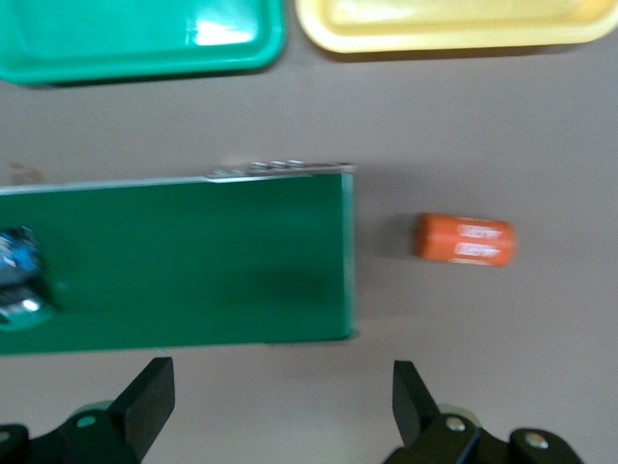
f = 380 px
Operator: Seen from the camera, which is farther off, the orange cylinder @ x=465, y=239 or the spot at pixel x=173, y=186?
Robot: The orange cylinder @ x=465, y=239.
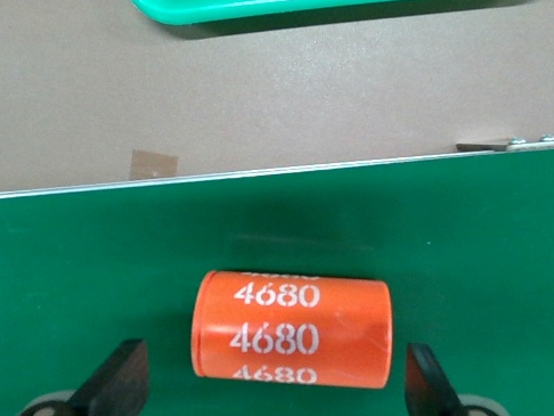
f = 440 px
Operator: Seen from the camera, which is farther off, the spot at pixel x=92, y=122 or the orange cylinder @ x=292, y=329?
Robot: The spot at pixel x=92, y=122.
